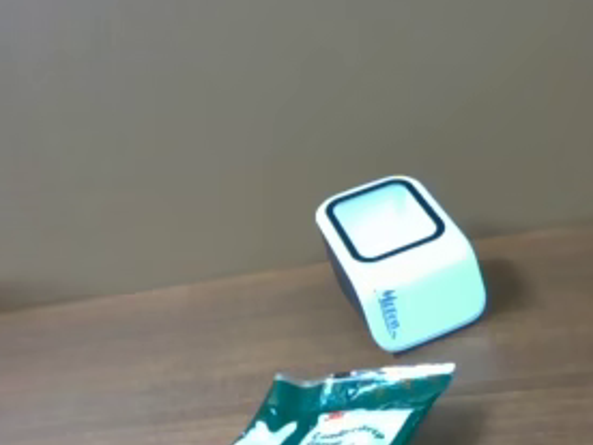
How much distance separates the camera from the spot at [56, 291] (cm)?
It's 79.0 cm away.
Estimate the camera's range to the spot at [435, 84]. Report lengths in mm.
Close to 574 mm.
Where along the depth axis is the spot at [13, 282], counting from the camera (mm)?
Approximately 803 mm.
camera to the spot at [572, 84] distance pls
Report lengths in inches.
About 21.3 in.
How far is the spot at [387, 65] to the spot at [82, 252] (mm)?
Around 377 mm.
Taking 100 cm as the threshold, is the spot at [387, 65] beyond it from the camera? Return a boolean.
False
